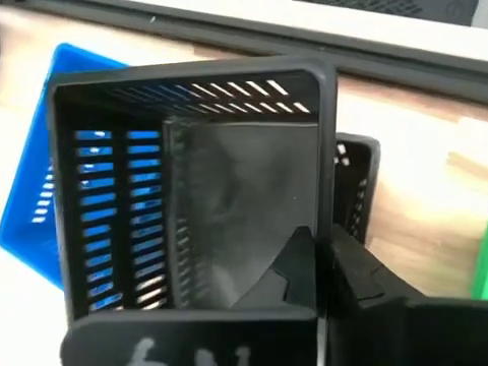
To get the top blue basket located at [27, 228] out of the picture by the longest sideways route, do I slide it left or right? right
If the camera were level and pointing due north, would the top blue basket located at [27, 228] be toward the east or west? west
